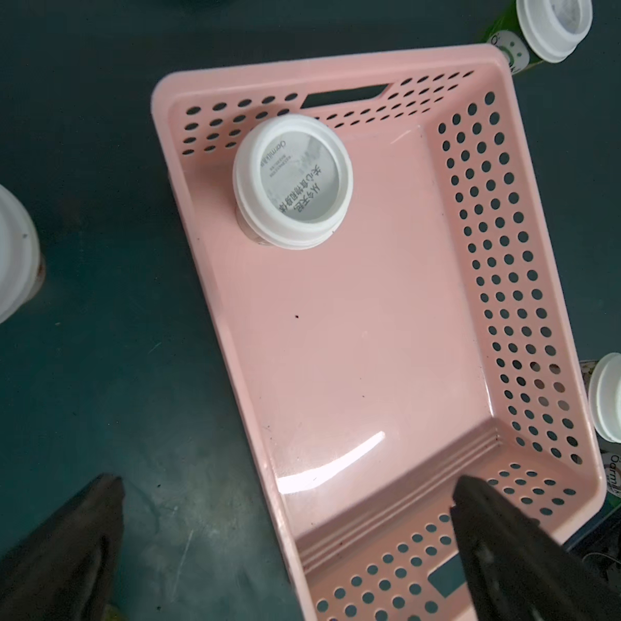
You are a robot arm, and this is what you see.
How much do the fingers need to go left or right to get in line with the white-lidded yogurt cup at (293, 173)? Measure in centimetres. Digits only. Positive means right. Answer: 0.2
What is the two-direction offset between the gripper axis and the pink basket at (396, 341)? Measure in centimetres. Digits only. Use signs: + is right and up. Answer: 9.3, -7.8
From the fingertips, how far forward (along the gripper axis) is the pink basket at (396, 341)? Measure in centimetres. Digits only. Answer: 19.2
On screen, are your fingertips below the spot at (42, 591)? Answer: no
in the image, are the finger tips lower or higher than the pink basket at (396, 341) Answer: lower
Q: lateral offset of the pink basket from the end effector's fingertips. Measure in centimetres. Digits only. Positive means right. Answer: 9.3
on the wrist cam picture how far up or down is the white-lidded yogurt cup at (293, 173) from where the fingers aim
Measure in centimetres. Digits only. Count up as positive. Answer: 5.9
